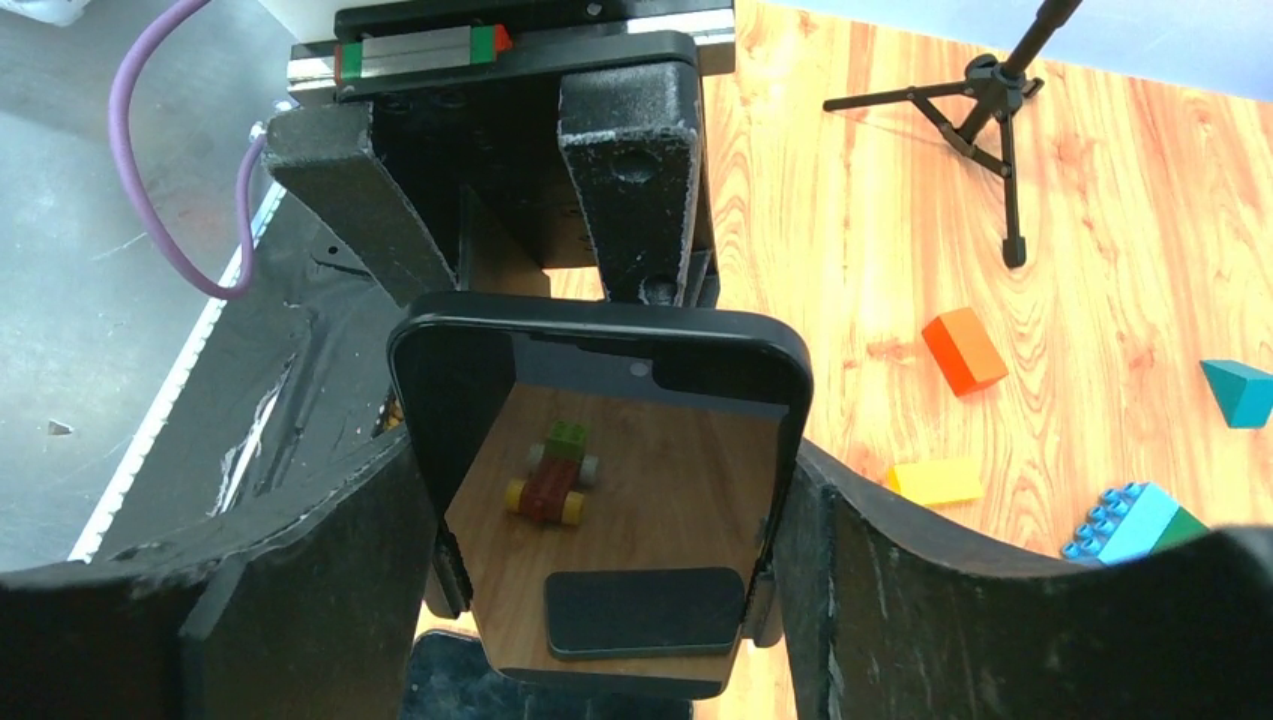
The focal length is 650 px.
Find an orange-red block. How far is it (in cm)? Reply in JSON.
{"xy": [957, 336], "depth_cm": 40.8}
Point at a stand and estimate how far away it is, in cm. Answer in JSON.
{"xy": [996, 86], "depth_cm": 44.2}
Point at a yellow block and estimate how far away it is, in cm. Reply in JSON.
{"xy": [938, 480], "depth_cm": 37.9}
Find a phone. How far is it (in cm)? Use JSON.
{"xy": [607, 416], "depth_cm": 11.5}
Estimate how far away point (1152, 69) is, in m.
0.600
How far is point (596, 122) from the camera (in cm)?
9.9
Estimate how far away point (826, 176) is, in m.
0.487
